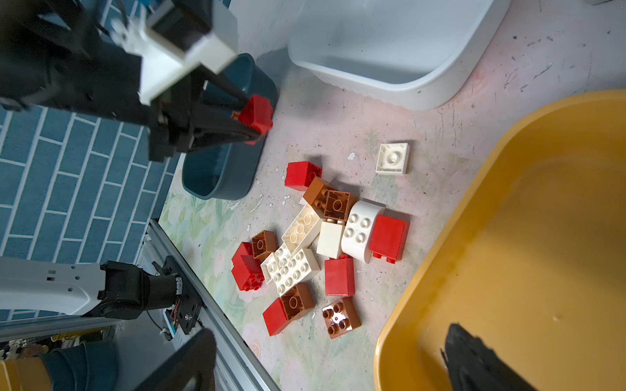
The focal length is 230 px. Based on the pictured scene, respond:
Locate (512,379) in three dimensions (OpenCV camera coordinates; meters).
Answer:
(0.057, 0.050, 0.062)

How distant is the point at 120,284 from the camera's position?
0.407 meters

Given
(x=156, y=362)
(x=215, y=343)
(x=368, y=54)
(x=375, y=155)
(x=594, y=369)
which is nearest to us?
(x=215, y=343)

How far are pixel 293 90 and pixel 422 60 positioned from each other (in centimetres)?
21.8

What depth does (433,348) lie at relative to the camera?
202mm

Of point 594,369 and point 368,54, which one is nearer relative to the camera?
point 594,369

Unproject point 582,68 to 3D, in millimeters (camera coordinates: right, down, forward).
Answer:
(219, -97, 181)

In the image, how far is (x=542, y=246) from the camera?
0.559ft

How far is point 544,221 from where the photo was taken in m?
0.173

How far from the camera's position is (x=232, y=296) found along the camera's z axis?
41.0 cm

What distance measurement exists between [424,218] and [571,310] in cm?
11.9

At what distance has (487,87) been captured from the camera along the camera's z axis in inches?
8.74

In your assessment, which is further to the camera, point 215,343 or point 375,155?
point 375,155

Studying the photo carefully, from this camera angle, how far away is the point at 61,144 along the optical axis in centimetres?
57.6

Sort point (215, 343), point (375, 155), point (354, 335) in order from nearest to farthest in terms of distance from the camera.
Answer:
point (215, 343) < point (354, 335) < point (375, 155)

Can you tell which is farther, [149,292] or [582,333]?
[149,292]

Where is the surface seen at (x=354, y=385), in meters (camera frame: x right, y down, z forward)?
(0.046, 0.193, 0.244)

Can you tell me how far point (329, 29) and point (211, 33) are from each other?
0.251 metres

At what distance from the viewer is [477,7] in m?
0.242

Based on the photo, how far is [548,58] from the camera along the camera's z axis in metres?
0.197

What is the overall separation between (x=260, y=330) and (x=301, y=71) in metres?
0.400

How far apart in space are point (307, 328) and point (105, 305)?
1.093 ft

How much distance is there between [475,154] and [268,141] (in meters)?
0.325
